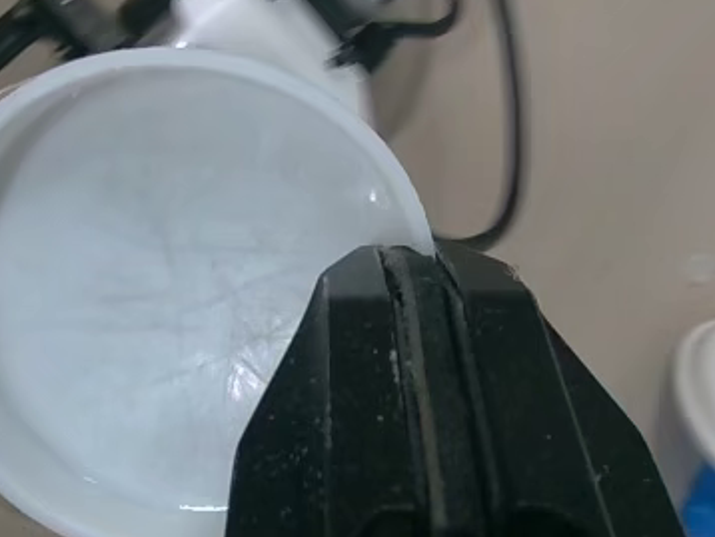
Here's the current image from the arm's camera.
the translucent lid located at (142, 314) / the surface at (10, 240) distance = 2.0cm
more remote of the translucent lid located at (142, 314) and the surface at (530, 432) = the translucent lid located at (142, 314)
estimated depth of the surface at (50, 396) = 10.7cm
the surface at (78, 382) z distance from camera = 10.8cm
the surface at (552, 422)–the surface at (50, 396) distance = 7.2cm
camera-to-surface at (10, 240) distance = 10.2cm
